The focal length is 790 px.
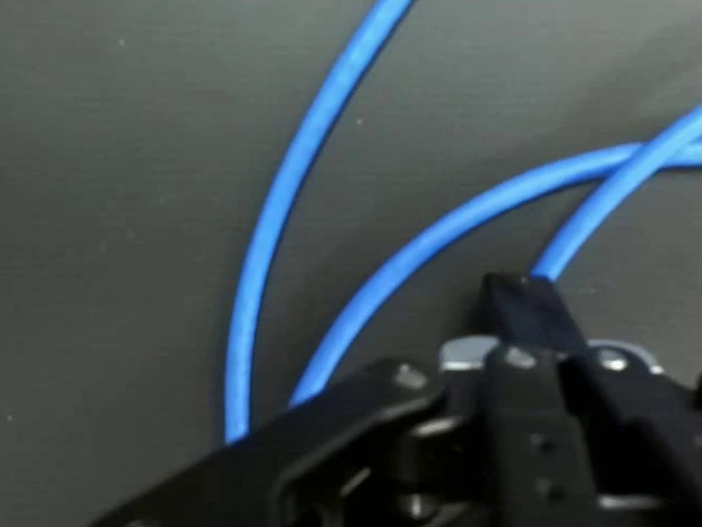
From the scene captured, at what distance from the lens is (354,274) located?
18.2 centimetres

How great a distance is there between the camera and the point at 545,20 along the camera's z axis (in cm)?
16.8

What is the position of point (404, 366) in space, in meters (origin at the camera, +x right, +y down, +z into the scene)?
(0.008, 0.016, 0.122)

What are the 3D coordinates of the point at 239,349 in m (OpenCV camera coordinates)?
(-0.026, 0.020, 0.182)

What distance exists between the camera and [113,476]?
0.639 feet

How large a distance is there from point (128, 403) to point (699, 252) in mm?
137

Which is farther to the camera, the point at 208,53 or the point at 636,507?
the point at 208,53

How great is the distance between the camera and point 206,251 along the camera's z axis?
182 mm

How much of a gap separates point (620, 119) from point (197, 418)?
0.393 feet

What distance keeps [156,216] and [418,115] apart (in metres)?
0.064

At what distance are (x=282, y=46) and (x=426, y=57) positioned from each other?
32 millimetres

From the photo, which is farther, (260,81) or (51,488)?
(51,488)

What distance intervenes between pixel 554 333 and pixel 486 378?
0.076ft

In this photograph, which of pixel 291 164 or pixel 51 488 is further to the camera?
pixel 51 488

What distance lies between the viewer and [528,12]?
16.8 cm

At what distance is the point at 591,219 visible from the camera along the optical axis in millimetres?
172

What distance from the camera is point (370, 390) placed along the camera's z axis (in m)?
0.117

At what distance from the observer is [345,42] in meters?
0.171

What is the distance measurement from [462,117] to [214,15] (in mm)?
59

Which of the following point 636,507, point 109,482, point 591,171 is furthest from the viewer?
point 109,482

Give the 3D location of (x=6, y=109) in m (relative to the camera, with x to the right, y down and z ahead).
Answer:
(-0.077, -0.035, 0.178)

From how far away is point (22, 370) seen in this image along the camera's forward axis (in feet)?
0.626

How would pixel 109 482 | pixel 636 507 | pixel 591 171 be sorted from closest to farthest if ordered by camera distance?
pixel 636 507 → pixel 591 171 → pixel 109 482
